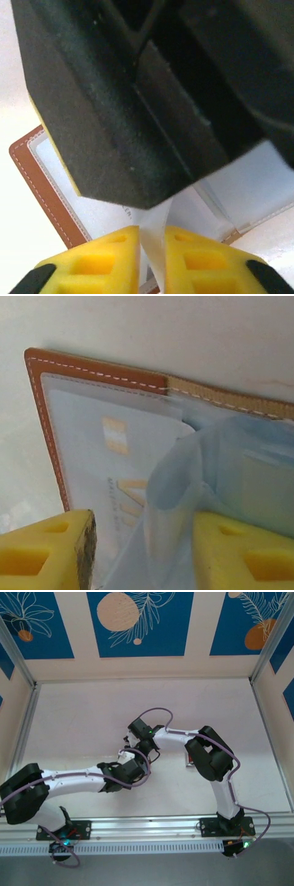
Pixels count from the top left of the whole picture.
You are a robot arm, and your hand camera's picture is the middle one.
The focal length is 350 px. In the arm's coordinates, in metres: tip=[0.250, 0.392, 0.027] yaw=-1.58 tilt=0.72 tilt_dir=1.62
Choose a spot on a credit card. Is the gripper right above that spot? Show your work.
Credit card: pixel (115, 444)
Where the gripper would land: (151, 520)
Error right in the image ≈ -0.023 m
Error up in the image ≈ 0.009 m
Image right, in the arm's axes = (cos(yaw), sin(yaw)) = (cos(-1.58), sin(-1.58)) = (-0.009, -1.000)
Image up, in the arm's axes = (-sin(yaw), cos(yaw)) = (1.000, -0.009)
Move = error right · image right + error up · image up = -0.023 · (-0.009, -1.000) + 0.009 · (1.000, -0.009) = (0.009, 0.023) m
New position = tip + move = (0.250, 0.392) + (0.009, 0.023) = (0.259, 0.415) m
Distance to move = √(0.009² + 0.023²) = 0.025 m
Lined up (within 0.02 m)? 0.025 ≥ 0.02, so no
